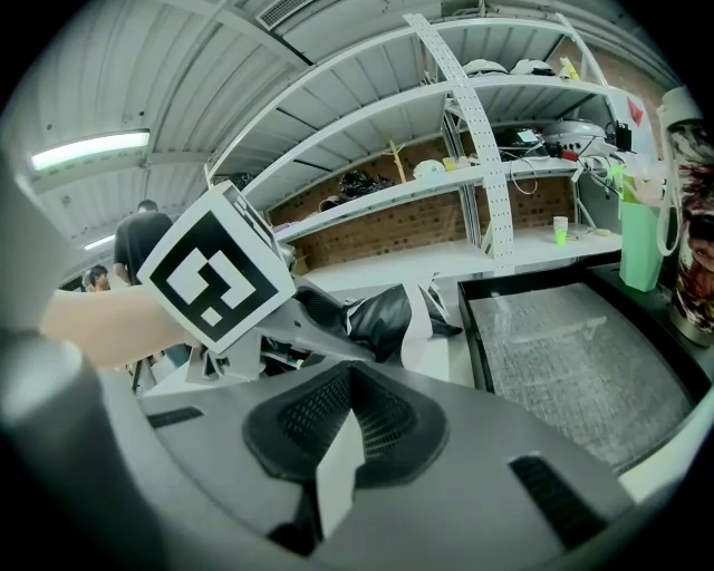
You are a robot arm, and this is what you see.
1. Quick one: depth of point [376, 195]? In m, please.
About 0.734 m
2. Which is the more faraway one, point [441, 207] or point [493, 288]?
Point [441, 207]
3. Checking: how far is point [395, 338] from my camera right now? In m, please.
About 0.149 m
4. At what distance from the camera does point [413, 175] appear? In m, please.
About 1.143 m
5. Depth estimate for point [336, 181], please. In m, please.
About 1.378 m
6. Roughly how far is point [336, 181] from point [441, 207] in the actual scene? In m, please.
About 0.924 m
7. What's the z-distance of point [428, 231] from the camera? In m, please.
About 1.272 m
